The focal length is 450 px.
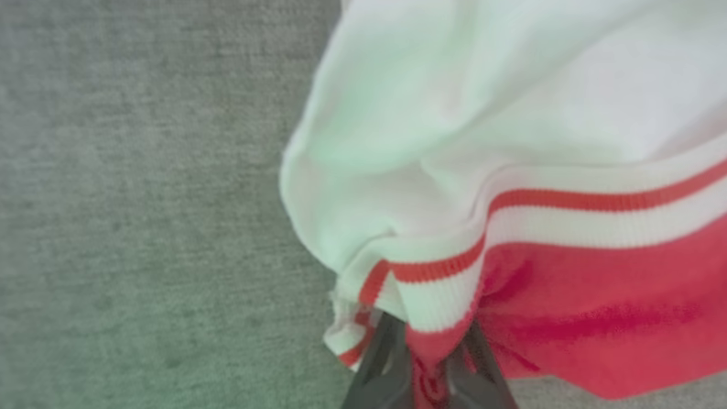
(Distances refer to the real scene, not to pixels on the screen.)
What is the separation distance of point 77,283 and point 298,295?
0.040m

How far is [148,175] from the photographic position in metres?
0.090

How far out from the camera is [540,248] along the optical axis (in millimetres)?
90

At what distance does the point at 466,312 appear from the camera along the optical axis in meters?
0.083

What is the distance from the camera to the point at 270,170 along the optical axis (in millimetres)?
90

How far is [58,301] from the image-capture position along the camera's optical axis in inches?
3.53

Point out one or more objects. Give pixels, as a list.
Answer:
- white sleeve (548, 88)

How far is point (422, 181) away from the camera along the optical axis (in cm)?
8.6

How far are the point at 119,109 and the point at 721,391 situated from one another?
154 millimetres

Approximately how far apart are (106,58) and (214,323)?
0.166ft

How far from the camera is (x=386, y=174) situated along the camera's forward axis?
0.283 ft

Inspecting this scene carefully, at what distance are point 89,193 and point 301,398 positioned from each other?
0.182 feet

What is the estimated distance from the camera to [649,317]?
9.0 centimetres

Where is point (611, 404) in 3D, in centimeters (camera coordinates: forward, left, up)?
(9.8, -6.2, -5.0)

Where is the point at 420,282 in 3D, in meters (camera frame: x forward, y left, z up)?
(0.082, -0.011, -0.014)
